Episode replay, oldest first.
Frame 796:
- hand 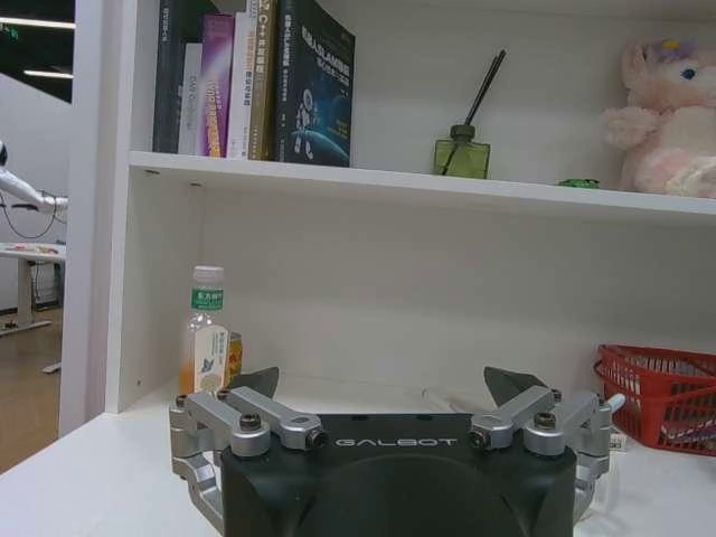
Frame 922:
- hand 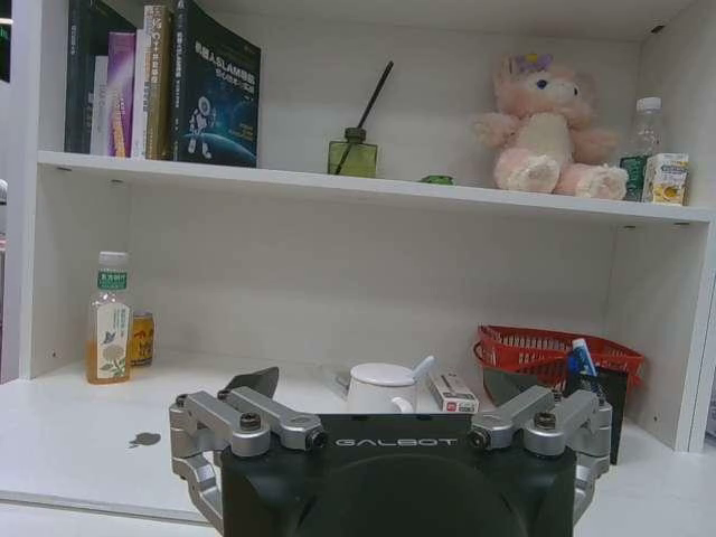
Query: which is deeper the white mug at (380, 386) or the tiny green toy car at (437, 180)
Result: the tiny green toy car
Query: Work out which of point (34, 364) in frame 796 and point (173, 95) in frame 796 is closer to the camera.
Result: point (173, 95) in frame 796
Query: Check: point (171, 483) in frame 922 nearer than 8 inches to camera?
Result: no
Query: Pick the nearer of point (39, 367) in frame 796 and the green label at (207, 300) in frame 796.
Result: the green label at (207, 300) in frame 796
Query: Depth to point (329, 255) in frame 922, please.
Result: 33.6 inches
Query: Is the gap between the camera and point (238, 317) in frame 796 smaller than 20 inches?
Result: no
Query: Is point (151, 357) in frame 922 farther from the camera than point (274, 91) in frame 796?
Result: yes
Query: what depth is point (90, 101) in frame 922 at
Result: 27.2 inches
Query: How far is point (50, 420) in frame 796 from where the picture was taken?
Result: 82.2 inches
